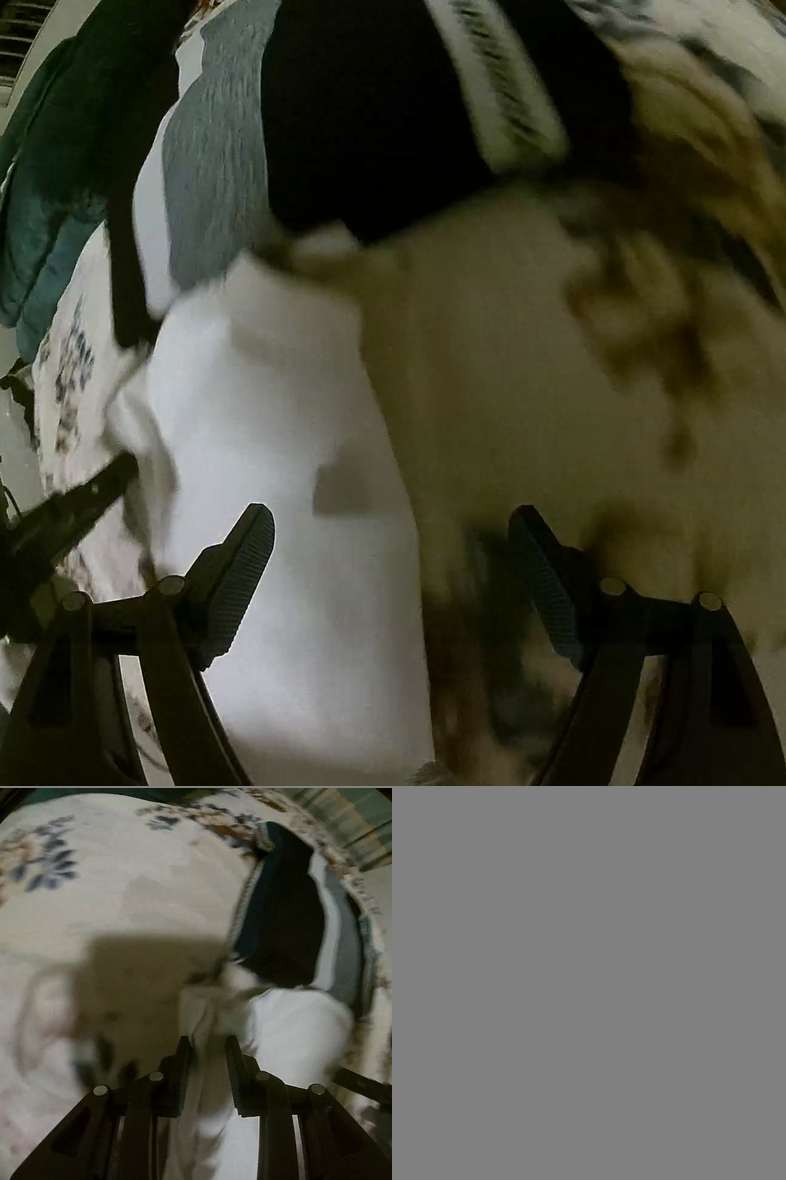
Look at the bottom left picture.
[request] From the camera, how far is the white garment at <290, 1029>?
[reply] 15.7 cm
[request] Tell me the distance from the viewpoint to the spot at <62, 932>.
[reply] 9.7 cm
[request] how far between the dark navy garment at <284, 908> and the white garment at <290, 1029>
[reply] 11.1 cm
